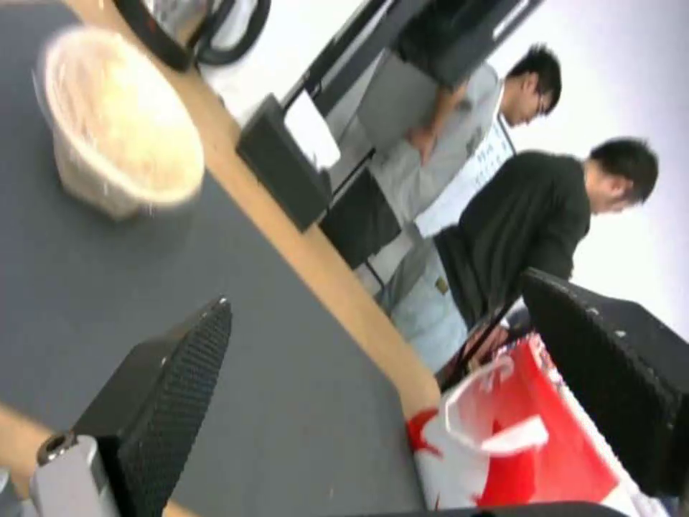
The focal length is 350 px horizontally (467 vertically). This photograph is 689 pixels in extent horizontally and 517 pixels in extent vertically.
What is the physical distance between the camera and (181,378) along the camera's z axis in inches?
3.44

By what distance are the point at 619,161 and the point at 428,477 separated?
1143mm

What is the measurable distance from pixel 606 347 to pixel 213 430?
31.8 cm

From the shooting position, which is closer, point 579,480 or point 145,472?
point 145,472

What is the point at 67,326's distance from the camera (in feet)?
0.857

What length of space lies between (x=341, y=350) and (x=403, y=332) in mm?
782

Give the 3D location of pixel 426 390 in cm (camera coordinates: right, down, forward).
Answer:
(23.6, 26.2, 100.5)

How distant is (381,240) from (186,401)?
1.467 meters

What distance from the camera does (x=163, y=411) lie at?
0.261 ft

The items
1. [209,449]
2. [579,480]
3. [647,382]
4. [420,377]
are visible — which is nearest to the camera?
[647,382]

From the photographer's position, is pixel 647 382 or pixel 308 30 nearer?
pixel 647 382

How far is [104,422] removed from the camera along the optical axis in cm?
7.0

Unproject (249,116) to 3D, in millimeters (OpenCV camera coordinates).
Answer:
(-207, -250, 762)

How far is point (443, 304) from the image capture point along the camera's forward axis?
135.9 centimetres

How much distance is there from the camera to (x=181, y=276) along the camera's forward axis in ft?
1.284

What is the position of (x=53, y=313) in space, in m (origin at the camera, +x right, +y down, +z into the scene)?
(-0.216, 0.024, 0.258)

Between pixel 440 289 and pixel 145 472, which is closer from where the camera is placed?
pixel 145 472

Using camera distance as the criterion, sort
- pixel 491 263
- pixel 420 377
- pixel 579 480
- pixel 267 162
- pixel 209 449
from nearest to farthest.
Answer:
pixel 209 449 → pixel 579 480 → pixel 267 162 → pixel 420 377 → pixel 491 263

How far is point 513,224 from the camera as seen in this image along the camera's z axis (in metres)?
1.280

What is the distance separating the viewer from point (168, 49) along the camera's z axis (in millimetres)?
587

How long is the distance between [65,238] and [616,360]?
371mm

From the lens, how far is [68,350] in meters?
0.254

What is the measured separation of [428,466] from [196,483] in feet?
1.496
